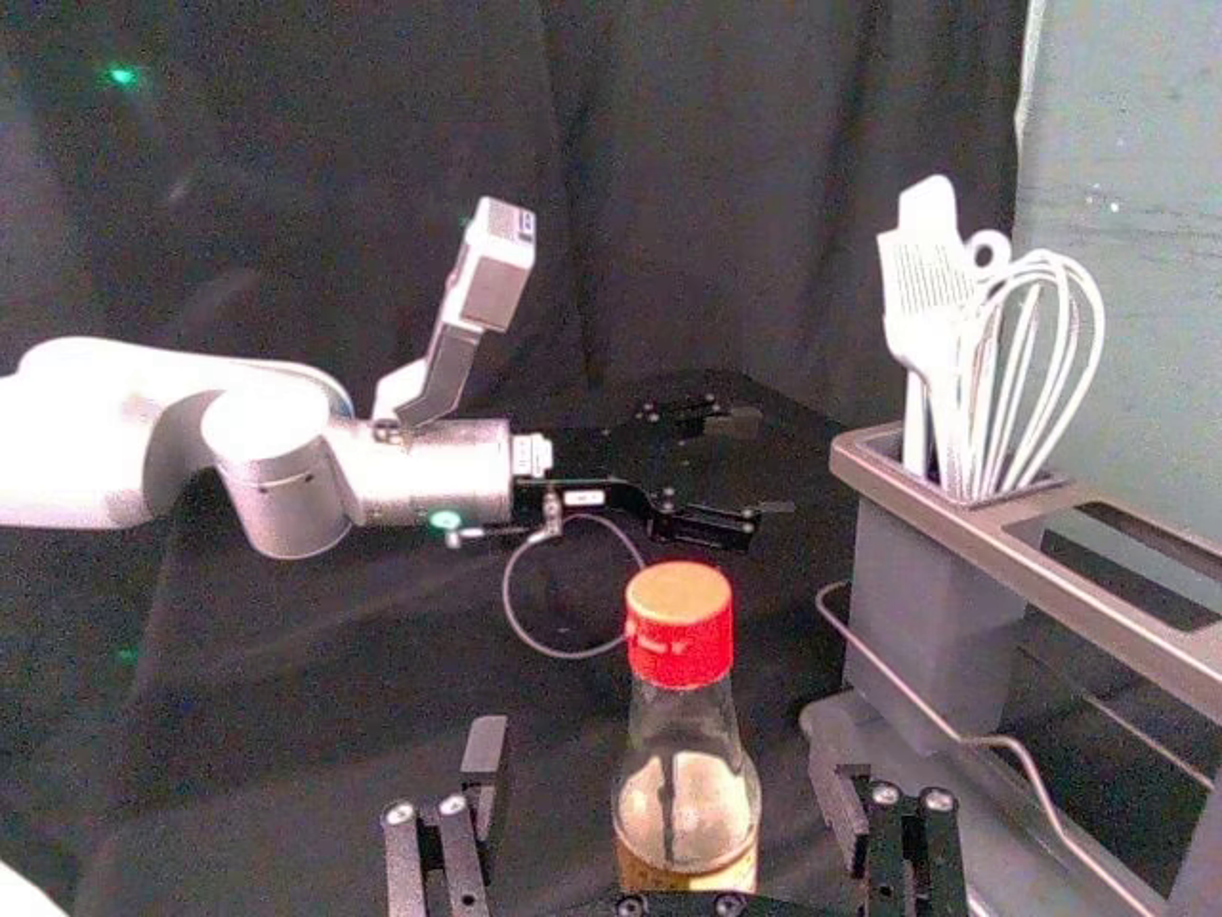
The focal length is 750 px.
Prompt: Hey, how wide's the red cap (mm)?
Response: It measures about 28 mm.

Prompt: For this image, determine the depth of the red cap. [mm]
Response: Estimated at 202 mm.

